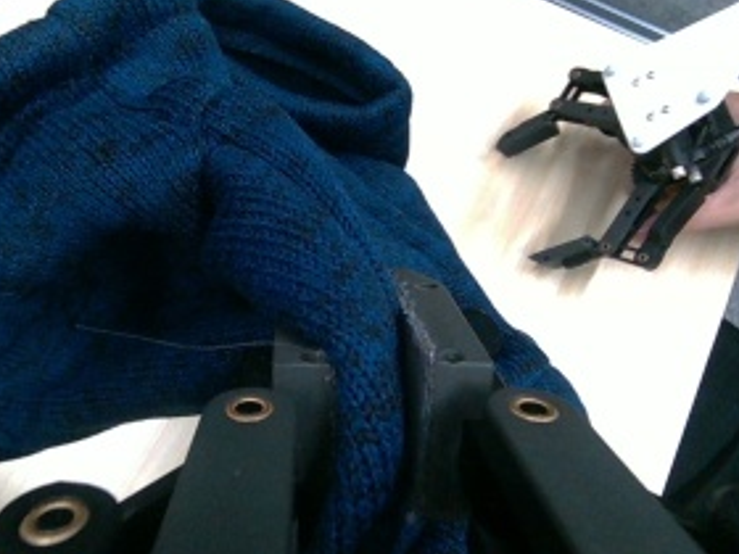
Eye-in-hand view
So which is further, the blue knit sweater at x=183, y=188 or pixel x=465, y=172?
pixel x=465, y=172

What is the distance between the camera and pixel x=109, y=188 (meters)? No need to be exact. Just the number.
0.09

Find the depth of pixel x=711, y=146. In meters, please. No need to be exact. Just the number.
0.32

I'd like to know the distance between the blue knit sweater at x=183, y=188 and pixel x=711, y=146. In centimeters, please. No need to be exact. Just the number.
31

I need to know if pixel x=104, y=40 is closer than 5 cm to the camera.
No

